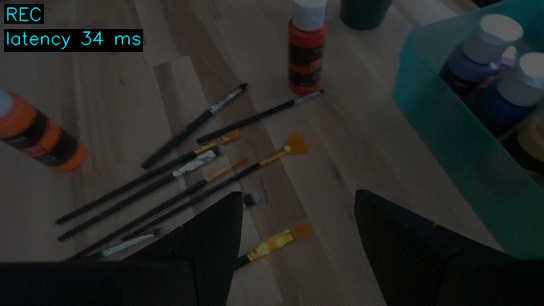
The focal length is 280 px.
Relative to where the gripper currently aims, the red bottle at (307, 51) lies 0.6 inches to the right and 2.2 inches up.
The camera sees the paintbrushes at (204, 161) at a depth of 10.0 inches.
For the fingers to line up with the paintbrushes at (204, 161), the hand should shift 3.1 inches to the left.
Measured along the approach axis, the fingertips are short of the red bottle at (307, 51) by 6.3 inches.
